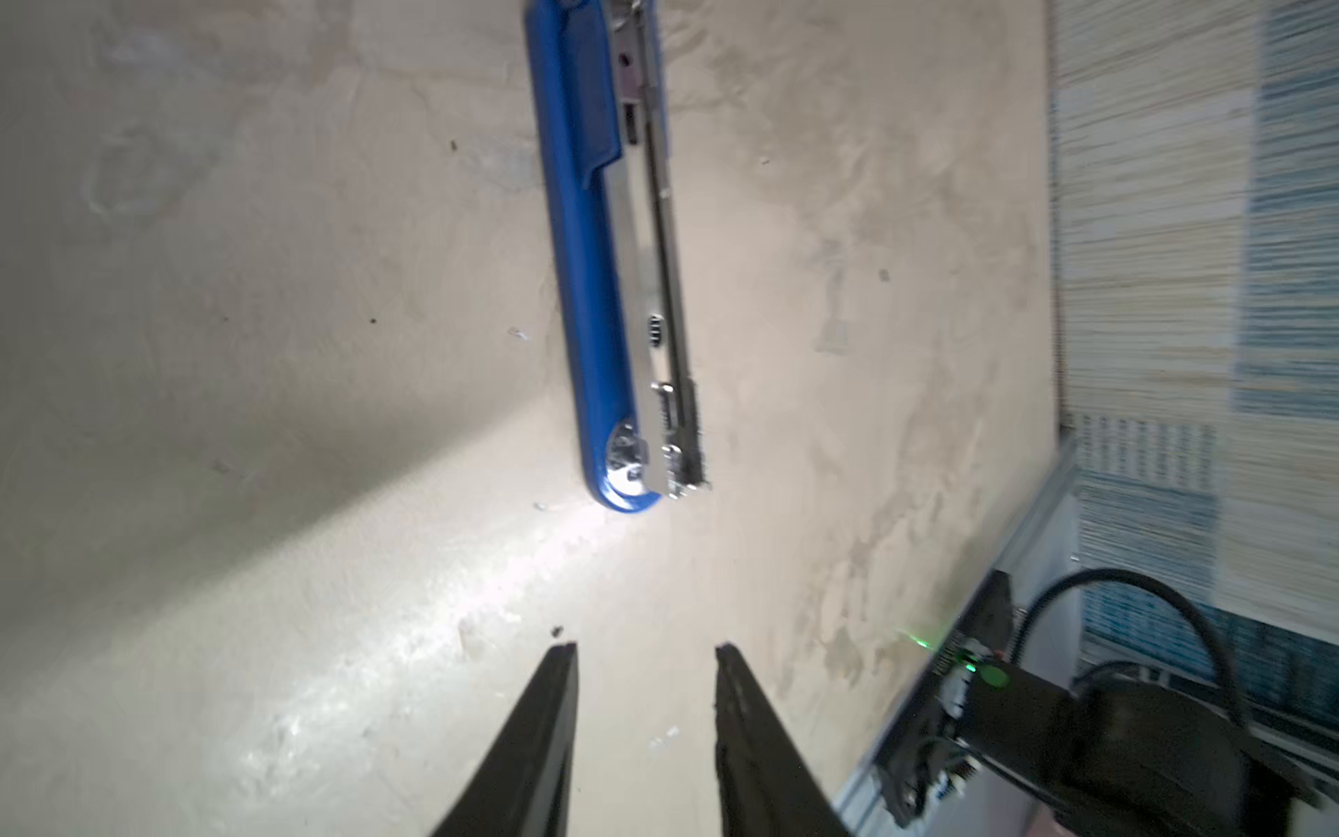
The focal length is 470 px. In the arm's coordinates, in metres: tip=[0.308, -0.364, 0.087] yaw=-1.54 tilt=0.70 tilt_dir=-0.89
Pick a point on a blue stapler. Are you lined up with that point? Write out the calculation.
Blue stapler: at (597, 77)
Spot straight below the gripper: (515, 559)
Offset right in the image ≈ 0.016 m
Offset up in the image ≈ 0.134 m
Image right, in the arm's axes = (cos(yaw), sin(yaw)) = (cos(-1.54), sin(-1.54)) = (0.031, -1.000)
Image up, in the arm's axes = (-sin(yaw), cos(yaw)) = (1.000, 0.031)
Move = offset right × image right + offset up × image up = 0.016 × (0.031, -1.000) + 0.134 × (1.000, 0.031) = (0.134, -0.012) m
Target = tip + move = (0.308, -0.364) + (0.134, -0.012) = (0.442, -0.376) m
Length of the move = √(0.134² + (-0.012)²) = 0.135 m
Lined up (within 0.02 m)? 0.135 ≥ 0.02, so no
